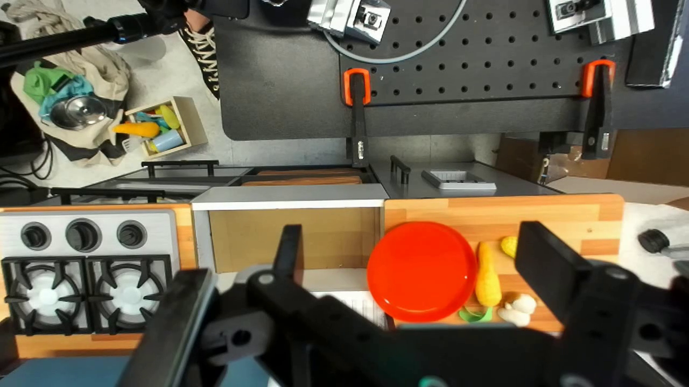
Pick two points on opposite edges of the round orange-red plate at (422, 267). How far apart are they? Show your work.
Physical span ≈ 18.5 cm
Edge pixels: (367, 272), (476, 272)
Apparent span = 476 - 367 = 109 px
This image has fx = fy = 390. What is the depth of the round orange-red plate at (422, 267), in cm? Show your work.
Depth = focal length · physical span / apparent span = 390 · 18.5 / 109 = 66.2 cm
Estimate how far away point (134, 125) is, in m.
1.091
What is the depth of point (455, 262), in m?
0.676
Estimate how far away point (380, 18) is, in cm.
44.2
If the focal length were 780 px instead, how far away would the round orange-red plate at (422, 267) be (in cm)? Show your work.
Depth = focal length · physical span / apparent span = 780 · 18.5 / 109 = 132.4 cm
